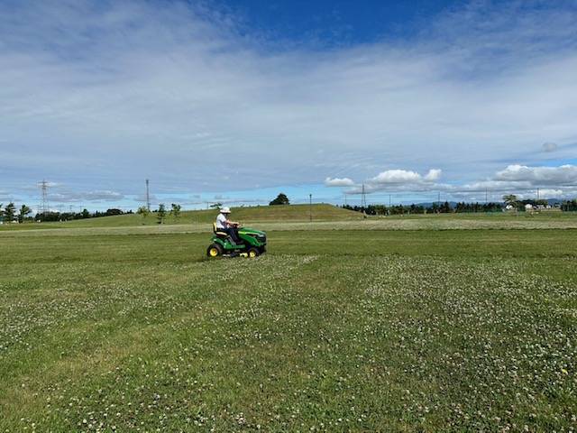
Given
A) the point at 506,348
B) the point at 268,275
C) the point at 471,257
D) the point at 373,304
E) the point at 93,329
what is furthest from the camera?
the point at 471,257

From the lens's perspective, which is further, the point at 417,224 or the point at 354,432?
the point at 417,224

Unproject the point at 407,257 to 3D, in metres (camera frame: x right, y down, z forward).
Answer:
(6.23, 2.16, 22.83)

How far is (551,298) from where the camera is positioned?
1205 centimetres

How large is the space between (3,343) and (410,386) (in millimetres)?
8131

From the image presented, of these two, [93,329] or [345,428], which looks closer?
[345,428]

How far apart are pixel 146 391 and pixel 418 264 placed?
50.6ft

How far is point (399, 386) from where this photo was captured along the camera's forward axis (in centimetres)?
660

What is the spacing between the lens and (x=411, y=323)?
391 inches

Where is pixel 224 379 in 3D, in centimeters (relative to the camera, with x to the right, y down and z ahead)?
(-104, 263, 702)

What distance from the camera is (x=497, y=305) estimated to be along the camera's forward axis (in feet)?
37.6

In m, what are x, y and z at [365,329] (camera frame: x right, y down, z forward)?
(1.69, 2.48, 9.52)

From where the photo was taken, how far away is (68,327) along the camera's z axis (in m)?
10.1

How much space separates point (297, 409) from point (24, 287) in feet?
45.4

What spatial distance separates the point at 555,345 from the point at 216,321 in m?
7.09

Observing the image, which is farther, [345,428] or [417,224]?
[417,224]

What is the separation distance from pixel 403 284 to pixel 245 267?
7742 mm

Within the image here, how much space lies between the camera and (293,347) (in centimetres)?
843

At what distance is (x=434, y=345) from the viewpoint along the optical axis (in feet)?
27.6

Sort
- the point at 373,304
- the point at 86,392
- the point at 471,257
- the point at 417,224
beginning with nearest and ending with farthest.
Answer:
the point at 86,392, the point at 373,304, the point at 471,257, the point at 417,224

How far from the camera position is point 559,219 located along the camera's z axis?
7144 cm

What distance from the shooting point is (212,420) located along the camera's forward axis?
225 inches

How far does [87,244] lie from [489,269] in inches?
1274
